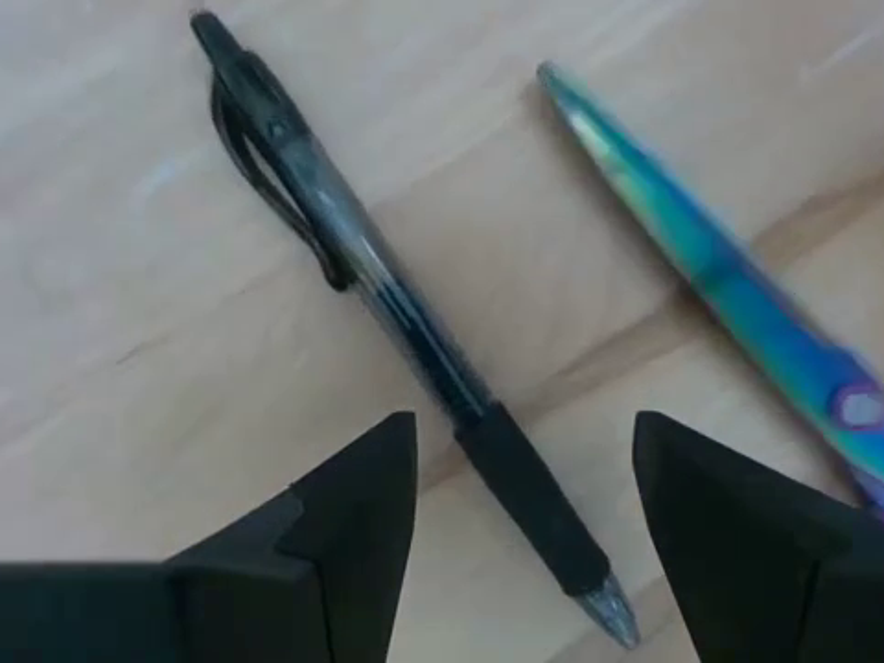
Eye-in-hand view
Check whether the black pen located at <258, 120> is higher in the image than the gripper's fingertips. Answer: Yes.
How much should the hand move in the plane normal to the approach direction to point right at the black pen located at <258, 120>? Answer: Go 5 centimetres left and 6 centimetres up.
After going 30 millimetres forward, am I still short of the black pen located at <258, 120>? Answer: no
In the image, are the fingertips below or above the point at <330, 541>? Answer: The fingertips appear above the point at <330, 541> in the image.
